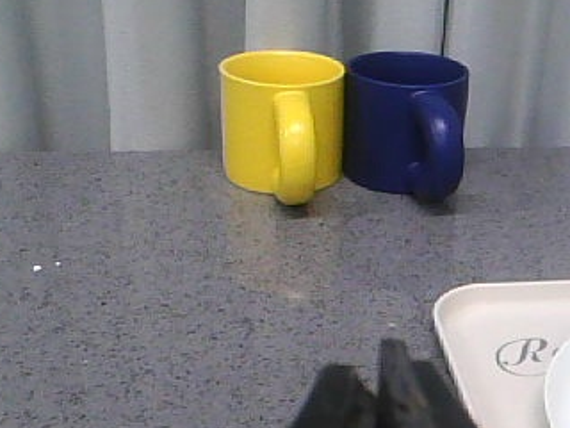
| sensor-to-surface at 567,327 distance | 46.3 centimeters |
| the surface at 469,90 depth (from camera) | 68.0 centimeters |
| real distance the surface at 494,411 to the surface at 424,163 | 22.8 centimeters |
| sensor-to-surface at 424,163 distance | 58.9 centimeters |
| deeper of the surface at 394,389 and the surface at 519,214 | The surface at 519,214 |
| estimated depth of the surface at 494,411 | 40.0 centimeters |
| depth reading for the surface at 27,213 | 59.7 centimeters |
